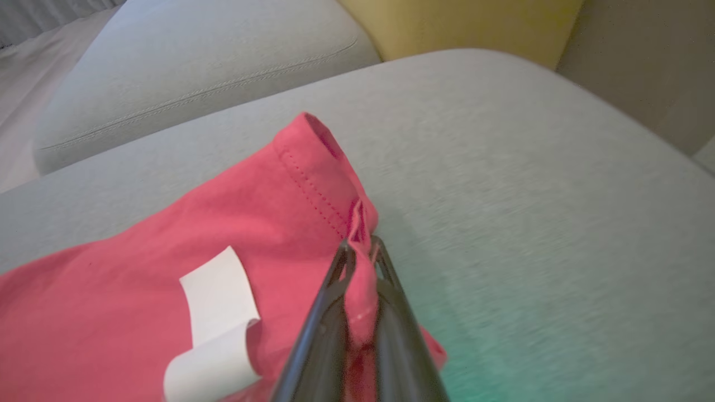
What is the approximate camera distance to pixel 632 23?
36.0 cm

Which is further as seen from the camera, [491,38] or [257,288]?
[491,38]

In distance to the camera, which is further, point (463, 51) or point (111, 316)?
point (463, 51)

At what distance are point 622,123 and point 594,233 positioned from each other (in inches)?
4.87

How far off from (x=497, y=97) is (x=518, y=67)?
7.2 cm

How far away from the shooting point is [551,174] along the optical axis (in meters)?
0.164

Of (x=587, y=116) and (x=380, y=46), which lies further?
(x=380, y=46)

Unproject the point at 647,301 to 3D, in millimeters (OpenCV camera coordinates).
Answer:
(129, 35, 116)

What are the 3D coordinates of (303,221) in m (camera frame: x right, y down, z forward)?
(-0.023, -0.001, 0.119)

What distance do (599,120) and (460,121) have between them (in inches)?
4.09

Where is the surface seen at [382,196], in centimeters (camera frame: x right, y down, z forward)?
(1.5, -1.6, 16.4)

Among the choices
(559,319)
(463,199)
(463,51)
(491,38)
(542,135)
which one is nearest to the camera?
(559,319)

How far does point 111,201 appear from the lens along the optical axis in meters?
0.191

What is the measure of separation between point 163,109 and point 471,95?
0.389 m

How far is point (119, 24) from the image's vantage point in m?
0.533

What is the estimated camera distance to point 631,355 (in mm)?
105

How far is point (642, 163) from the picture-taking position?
0.544 ft

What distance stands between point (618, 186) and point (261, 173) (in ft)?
0.647

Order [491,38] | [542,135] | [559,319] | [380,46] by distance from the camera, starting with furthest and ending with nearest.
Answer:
1. [380,46]
2. [491,38]
3. [542,135]
4. [559,319]

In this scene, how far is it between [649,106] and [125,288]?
0.640 meters

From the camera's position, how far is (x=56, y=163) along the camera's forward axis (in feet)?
1.193

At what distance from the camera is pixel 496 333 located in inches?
4.53

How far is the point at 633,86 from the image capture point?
396 mm
